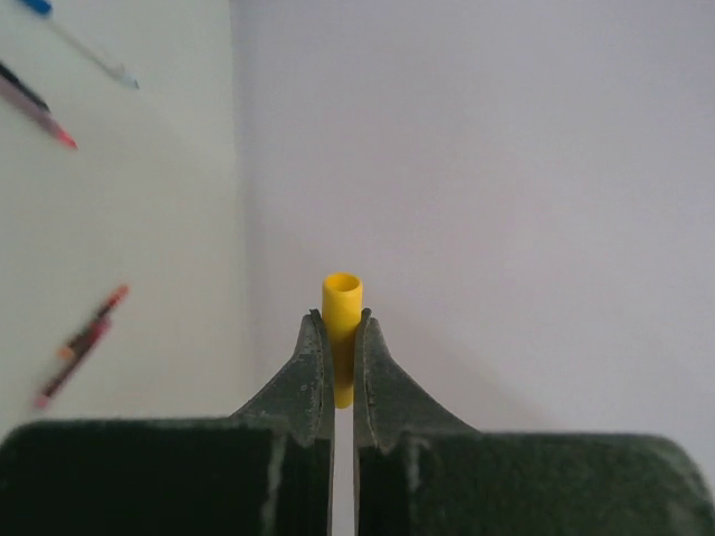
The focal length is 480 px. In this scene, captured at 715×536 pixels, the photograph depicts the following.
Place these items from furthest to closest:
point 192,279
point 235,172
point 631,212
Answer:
1. point 235,172
2. point 631,212
3. point 192,279

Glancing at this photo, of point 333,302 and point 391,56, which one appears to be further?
point 391,56

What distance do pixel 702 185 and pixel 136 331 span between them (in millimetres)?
801

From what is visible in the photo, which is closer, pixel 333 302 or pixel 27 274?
pixel 333 302

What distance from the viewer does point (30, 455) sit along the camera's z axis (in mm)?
32

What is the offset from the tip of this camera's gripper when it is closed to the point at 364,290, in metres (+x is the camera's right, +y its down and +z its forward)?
(0.015, 0.021, 0.657)

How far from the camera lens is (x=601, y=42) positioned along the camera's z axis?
76.6cm

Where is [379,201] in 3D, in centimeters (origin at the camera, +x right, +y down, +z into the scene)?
(3.6, -11.2, 81.7)

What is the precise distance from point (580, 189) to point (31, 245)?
722 mm

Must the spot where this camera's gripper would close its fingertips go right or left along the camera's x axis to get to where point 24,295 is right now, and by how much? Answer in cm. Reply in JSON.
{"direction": "left", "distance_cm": 27.4}

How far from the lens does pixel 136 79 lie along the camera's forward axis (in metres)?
0.568

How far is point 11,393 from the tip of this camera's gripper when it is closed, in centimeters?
36.3

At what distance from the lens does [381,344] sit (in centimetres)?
11.3

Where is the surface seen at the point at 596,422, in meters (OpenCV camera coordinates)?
(0.353, 0.229, 0.714)

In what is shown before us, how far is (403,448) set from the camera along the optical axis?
40 mm

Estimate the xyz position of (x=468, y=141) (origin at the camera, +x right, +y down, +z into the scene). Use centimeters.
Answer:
(18.3, -20.9, 79.6)

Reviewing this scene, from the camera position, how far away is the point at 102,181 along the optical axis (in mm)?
496

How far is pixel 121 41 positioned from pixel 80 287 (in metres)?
0.295

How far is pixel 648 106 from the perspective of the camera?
29.19 inches

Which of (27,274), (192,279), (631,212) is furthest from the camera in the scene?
(631,212)

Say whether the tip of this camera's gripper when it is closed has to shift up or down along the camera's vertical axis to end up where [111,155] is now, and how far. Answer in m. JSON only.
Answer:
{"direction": "up", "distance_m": 0.139}

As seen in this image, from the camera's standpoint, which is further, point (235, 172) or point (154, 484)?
point (235, 172)

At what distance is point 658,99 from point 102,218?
2.607ft

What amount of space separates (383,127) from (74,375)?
60.3 centimetres

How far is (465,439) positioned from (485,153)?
0.806m

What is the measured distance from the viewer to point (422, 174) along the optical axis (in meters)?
0.807

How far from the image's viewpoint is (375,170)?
824 mm
